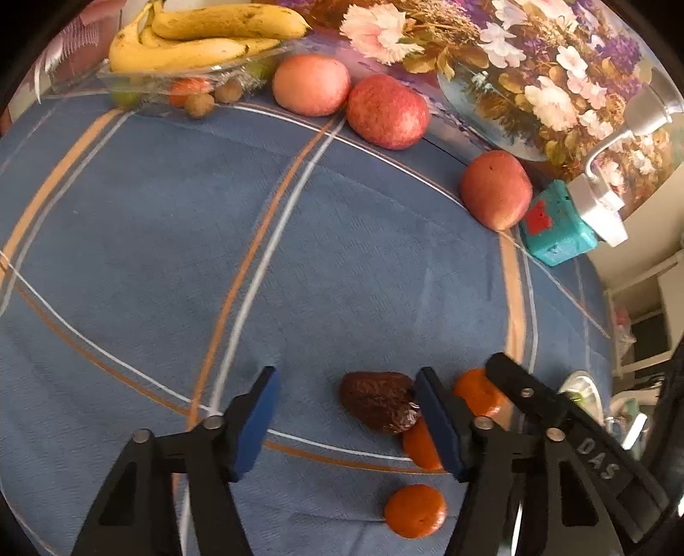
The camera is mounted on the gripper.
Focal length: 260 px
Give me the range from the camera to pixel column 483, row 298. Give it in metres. 0.187
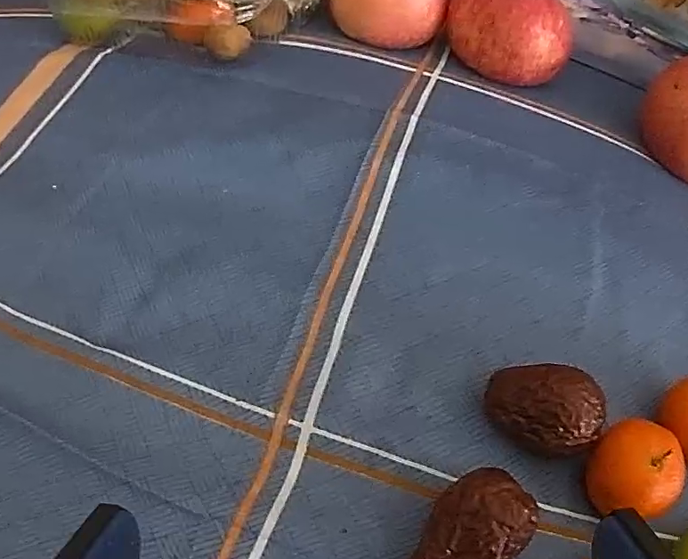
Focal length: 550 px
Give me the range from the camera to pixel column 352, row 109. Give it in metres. 0.276
